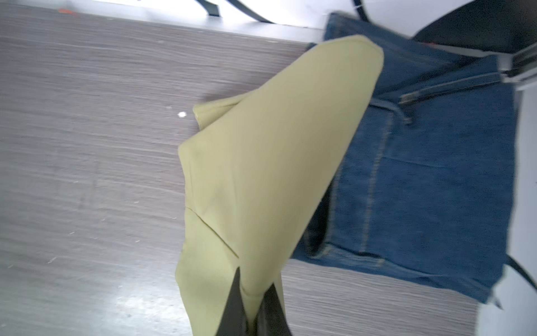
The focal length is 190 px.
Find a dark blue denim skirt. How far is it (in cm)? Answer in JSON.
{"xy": [411, 218], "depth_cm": 18.7}
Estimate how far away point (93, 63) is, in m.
0.259
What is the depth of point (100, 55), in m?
0.259
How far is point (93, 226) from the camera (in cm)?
24.7
